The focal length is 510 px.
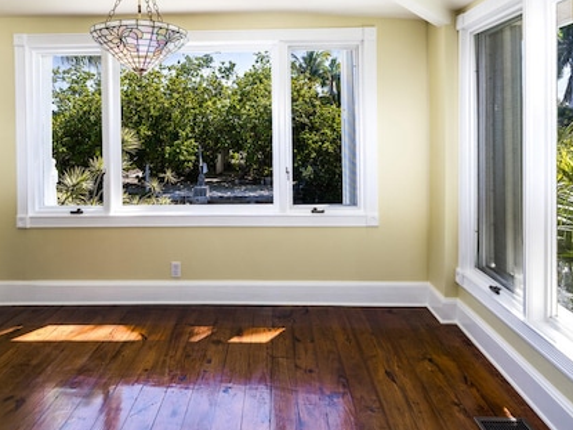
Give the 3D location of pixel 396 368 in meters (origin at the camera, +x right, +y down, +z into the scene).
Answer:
(0.63, 0.88, 3.14)

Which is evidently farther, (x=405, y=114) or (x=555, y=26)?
(x=405, y=114)

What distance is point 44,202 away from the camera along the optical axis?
4.06 m

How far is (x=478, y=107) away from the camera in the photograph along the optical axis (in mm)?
3583

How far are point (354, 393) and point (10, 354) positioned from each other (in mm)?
2104

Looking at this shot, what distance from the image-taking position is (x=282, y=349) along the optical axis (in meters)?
3.35

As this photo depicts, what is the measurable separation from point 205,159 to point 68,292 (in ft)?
5.13

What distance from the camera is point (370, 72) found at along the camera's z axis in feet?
13.2

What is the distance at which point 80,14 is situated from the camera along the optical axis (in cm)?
376

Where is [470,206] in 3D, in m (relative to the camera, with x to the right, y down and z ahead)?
(1.25, -0.07, 3.67)

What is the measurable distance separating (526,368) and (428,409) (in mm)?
587

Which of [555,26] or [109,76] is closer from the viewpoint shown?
[555,26]

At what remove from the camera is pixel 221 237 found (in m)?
4.12

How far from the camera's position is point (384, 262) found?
4.23 meters

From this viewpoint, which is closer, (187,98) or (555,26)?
(555,26)

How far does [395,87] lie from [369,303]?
67.8 inches

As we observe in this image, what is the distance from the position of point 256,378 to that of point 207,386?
28cm

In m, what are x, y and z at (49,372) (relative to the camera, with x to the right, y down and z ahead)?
(-1.38, 0.91, 2.90)

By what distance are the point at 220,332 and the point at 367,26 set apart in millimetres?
2572

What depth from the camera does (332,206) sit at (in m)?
4.21

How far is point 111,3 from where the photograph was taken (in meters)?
3.48
